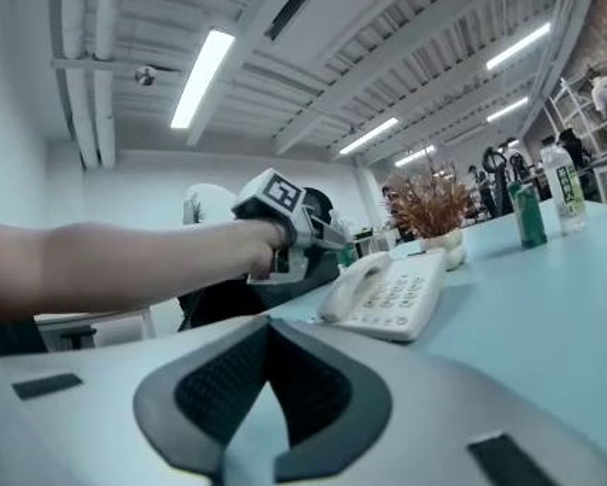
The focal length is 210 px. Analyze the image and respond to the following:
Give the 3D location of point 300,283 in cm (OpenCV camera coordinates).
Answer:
(-0.8, 12.6, 67.5)

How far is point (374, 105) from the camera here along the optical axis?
3.272 metres

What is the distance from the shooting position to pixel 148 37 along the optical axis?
42.55 inches

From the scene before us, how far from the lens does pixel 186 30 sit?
1186 mm

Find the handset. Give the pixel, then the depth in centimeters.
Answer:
(339, 294), 33.0 centimeters

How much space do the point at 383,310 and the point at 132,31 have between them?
8.285 feet

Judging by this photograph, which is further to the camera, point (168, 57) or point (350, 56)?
point (350, 56)

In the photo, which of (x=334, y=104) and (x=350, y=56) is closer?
(x=350, y=56)

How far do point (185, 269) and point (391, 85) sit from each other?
12.902 feet

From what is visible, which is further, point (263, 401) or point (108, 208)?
point (108, 208)

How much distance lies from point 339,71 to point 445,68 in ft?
6.601

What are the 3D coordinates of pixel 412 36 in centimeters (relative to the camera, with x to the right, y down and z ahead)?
(135.1, -224.0, 166.9)

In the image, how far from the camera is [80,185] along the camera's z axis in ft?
5.085

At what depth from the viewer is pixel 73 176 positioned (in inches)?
58.58

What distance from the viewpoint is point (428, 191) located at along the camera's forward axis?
0.412m

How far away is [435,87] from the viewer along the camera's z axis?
2.827m

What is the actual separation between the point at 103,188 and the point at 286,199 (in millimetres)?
2834

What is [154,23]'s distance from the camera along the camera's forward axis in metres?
0.979
